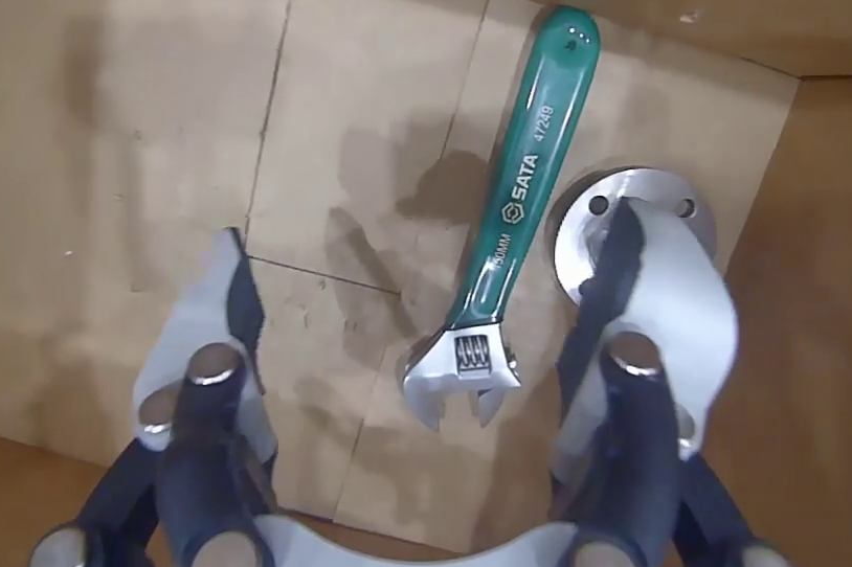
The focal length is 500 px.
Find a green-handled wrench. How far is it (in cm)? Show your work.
Pixel: (522, 188)
Endpoints: (456, 392), (597, 26)
Span in the image = sqrt((597 - 456)**2 + (392 - 26)**2) = 392 px
True span ~ 13.5 cm
Depth = focal length * true span / span in the image = 500 * 13.5 / 392 = 17.2 cm
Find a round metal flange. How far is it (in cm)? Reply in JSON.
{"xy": [580, 210], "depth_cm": 16.9}
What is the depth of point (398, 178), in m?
0.18
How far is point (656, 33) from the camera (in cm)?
15.9
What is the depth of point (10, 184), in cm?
17.9
